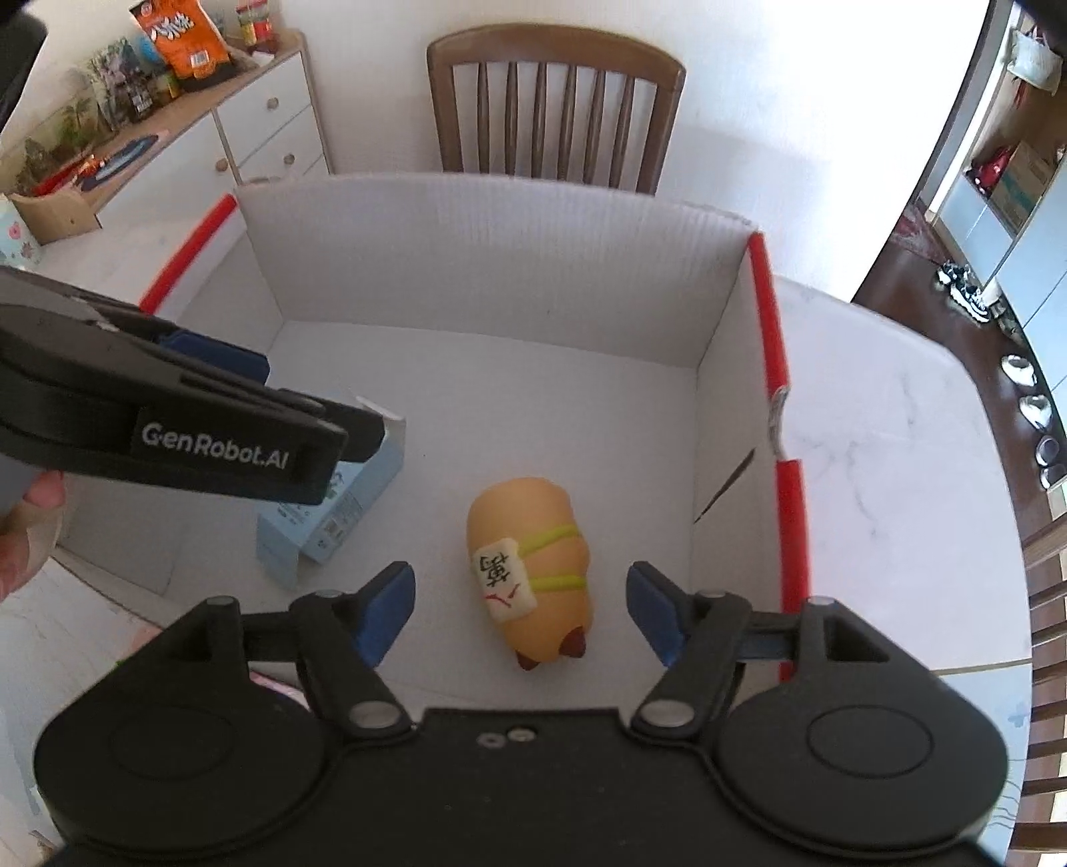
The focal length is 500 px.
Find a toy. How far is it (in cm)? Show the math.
Pixel: (534, 567)
Edge pixels: (510, 480), (555, 661)
Size in the image = √((555 − 510)² + (661 − 480)²) = 187 px
Actual size ≈ 7.6 cm
Distance from the camera = focal length × actual size / size in the image = 500 × 7.6 / 187 = 20.3 cm
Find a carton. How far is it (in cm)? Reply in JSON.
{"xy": [334, 514], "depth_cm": 21.6}
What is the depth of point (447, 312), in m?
0.286
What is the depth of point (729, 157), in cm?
81.0
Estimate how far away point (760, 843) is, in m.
0.034
